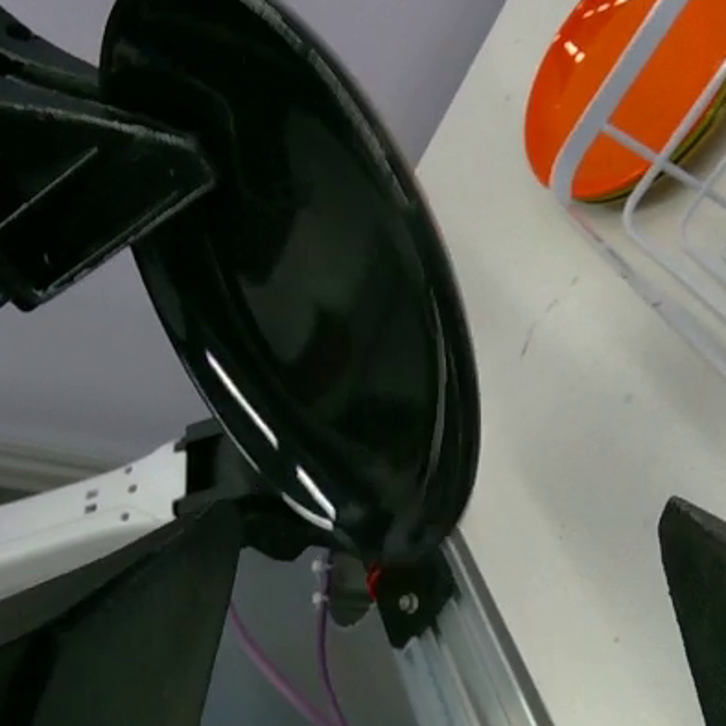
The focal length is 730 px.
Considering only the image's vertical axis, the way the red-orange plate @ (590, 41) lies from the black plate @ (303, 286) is up.
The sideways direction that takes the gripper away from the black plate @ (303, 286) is right.
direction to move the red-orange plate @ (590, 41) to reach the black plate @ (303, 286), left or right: left
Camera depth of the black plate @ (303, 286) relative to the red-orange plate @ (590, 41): closer.
